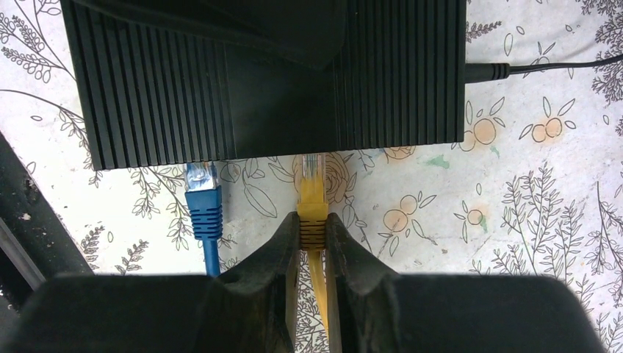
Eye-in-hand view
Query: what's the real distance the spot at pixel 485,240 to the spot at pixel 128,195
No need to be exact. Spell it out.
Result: eighteen centimetres
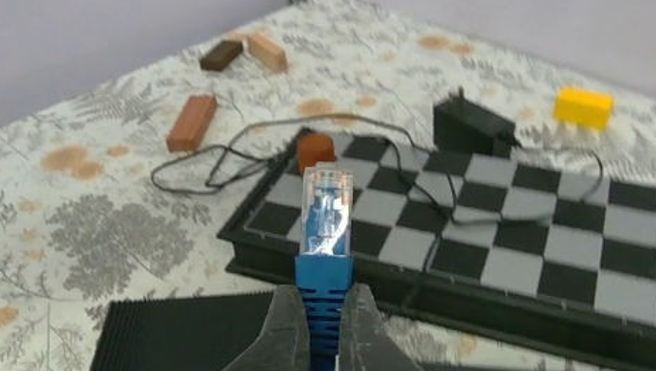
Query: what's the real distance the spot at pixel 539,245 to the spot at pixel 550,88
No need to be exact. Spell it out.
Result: thirty centimetres
